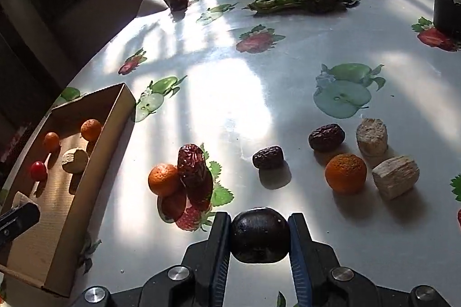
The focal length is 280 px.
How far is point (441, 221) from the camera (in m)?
0.170
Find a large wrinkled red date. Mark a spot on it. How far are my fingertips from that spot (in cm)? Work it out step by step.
Where the fingertips would meet: pixel (258, 225), depth ~ 12.9 cm
Large wrinkled red date: pixel (196, 178), depth ~ 24.6 cm
Ahead = object depth - fingertip depth = 24.6 - 12.9 = 11.7 cm
Right of the fingertips ~ -5.5 cm
Down from the fingertips ~ -1.0 cm
Distance = sqrt(ahead**2 + right**2 + down**2) = sqrt(11.7**2 + (-5.5)**2 + (-1.0)**2) = 13.0 cm
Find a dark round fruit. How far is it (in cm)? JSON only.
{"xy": [259, 231], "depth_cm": 10.5}
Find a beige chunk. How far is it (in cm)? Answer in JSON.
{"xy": [397, 174], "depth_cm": 18.1}
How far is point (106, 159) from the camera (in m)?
0.316
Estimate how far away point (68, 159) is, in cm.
30.4
